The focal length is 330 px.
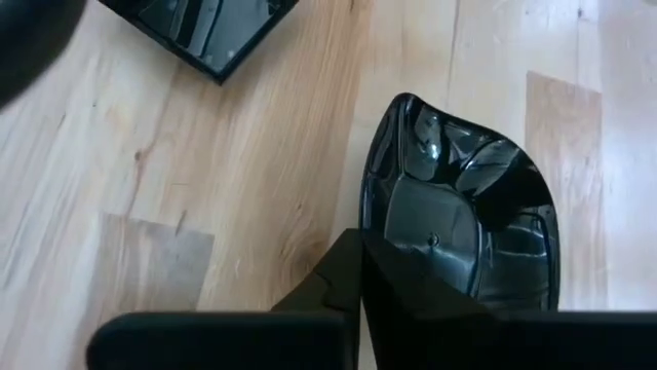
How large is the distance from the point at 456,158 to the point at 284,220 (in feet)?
0.23

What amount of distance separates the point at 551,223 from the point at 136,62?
0.577 ft

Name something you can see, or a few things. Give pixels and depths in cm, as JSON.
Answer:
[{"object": "wavy dish", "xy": [463, 222], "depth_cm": 11.8}, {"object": "table", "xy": [236, 176], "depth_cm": 13.2}]

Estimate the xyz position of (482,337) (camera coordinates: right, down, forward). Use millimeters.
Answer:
(17, 17, 37)

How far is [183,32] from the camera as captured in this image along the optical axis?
0.13 m

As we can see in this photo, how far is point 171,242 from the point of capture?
0.12 m

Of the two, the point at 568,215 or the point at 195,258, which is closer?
the point at 195,258

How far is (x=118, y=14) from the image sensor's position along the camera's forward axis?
124 millimetres

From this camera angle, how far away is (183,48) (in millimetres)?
127

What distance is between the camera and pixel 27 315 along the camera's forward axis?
10.9 cm

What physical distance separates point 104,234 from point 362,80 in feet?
0.40

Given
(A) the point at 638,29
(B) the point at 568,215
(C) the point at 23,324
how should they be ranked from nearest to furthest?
(C) the point at 23,324
(B) the point at 568,215
(A) the point at 638,29

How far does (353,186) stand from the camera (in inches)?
5.54

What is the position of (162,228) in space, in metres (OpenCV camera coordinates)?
(-0.062, 0.015, 0.123)

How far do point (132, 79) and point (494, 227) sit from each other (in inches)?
5.93

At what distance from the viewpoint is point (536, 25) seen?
18.1 cm

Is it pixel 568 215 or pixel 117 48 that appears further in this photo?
pixel 568 215

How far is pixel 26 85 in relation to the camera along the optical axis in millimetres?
124
